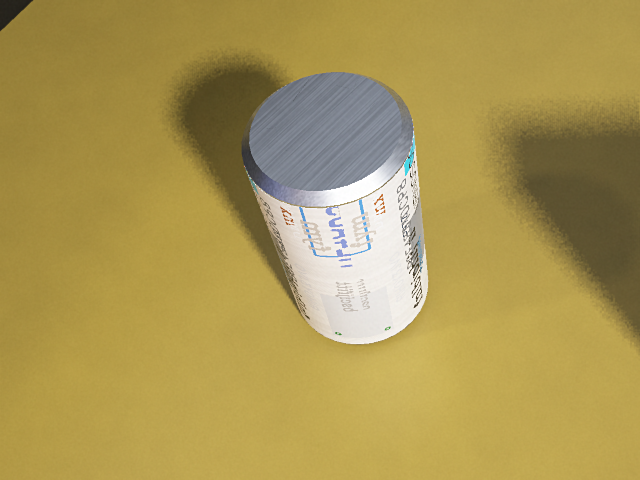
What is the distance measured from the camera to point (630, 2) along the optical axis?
18.93 inches

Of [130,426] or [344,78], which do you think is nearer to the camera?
[344,78]

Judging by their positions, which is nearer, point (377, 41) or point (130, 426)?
point (130, 426)

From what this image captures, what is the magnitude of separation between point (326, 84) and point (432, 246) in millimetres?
127

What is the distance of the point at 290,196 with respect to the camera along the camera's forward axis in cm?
29.1

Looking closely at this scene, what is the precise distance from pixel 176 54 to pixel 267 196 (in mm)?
255

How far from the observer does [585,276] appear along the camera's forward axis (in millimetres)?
388

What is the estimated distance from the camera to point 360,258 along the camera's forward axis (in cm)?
32.0

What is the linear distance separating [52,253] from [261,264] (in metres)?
0.121

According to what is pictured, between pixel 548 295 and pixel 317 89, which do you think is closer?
pixel 317 89

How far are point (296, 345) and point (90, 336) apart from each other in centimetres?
10.8

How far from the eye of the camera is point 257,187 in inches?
11.82

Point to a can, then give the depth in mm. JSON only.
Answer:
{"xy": [342, 202], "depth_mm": 288}

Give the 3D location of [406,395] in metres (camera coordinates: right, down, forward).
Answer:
(0.040, 0.071, 0.370)

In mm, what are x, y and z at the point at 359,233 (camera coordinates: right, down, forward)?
(15, -2, 305)

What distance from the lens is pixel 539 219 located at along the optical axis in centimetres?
40.9

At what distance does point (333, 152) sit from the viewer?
0.296m

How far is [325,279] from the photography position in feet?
1.095
